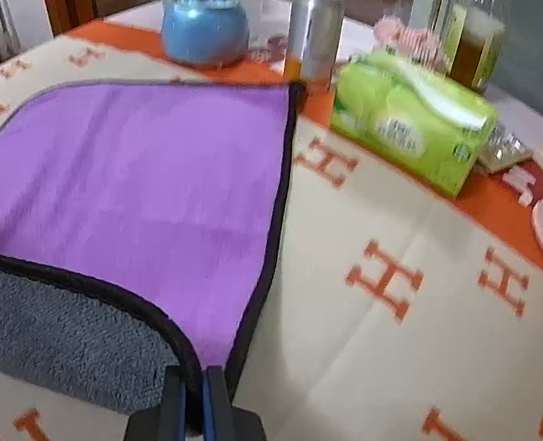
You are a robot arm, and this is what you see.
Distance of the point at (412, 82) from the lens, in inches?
11.9 inches.
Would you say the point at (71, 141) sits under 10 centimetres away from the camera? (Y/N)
N
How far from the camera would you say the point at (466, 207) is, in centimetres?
The depth is 31.3 centimetres.
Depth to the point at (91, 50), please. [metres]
Maybe 0.458 metres.
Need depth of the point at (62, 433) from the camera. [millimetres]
Roughly 158 millimetres.
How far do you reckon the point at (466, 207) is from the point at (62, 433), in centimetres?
About 34.1 centimetres.
